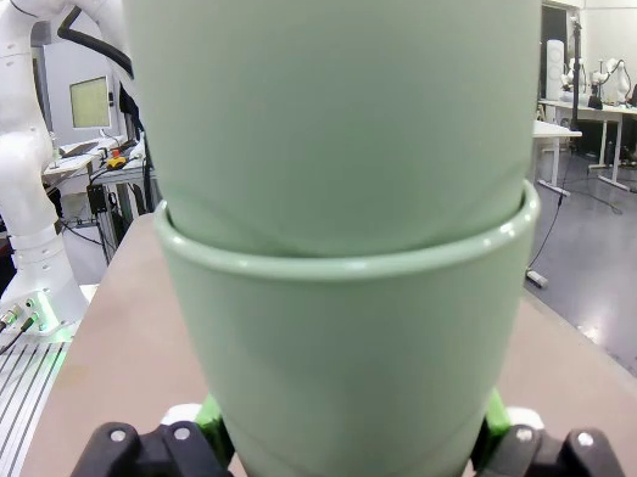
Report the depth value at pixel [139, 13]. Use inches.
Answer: 2.2 in.
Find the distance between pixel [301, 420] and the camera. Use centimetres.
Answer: I'd say 7.7 cm.
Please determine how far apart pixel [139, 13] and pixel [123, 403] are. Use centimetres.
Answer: That's roughly 46.0 cm.
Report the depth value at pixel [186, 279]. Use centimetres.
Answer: Roughly 7.2 cm from the viewpoint.
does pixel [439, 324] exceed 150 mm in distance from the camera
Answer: Nope
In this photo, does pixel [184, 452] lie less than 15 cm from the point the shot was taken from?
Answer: Yep
